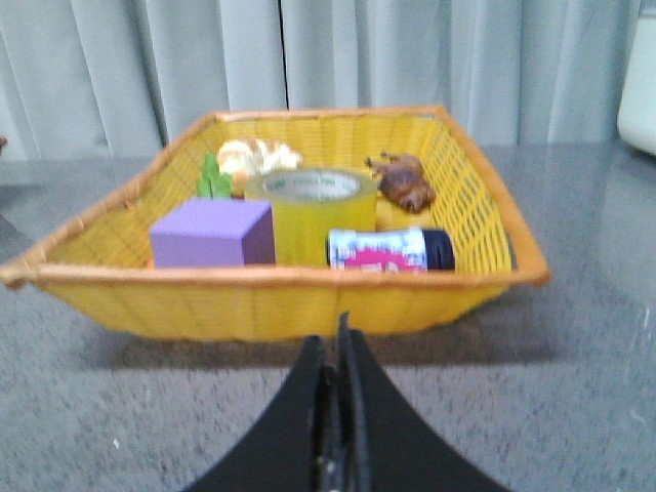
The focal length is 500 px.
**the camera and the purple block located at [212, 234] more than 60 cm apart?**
No.

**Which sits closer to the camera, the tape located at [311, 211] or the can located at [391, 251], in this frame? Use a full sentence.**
In the depth comparison of the tape located at [311, 211] and the can located at [391, 251], the closer one is the can.

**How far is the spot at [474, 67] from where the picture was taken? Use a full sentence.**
Relative to the camera, the spot at [474, 67] sits at a depth of 70.7 cm.

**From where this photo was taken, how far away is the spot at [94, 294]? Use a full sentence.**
The estimated depth of the spot at [94, 294] from the camera is 27.2 cm.

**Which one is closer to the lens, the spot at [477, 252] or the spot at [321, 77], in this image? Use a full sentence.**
From the camera's viewpoint, the closer of the spot at [477, 252] and the spot at [321, 77] is the spot at [477, 252].

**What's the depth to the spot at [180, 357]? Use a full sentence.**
From the viewpoint of this photo, the spot at [180, 357] is 30.8 cm away.

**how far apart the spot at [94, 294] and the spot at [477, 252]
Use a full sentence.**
Going straight from the spot at [94, 294] to the spot at [477, 252] covers 23.1 cm.

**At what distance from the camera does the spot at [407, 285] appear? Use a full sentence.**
From the viewpoint of this photo, the spot at [407, 285] is 25.6 cm away.

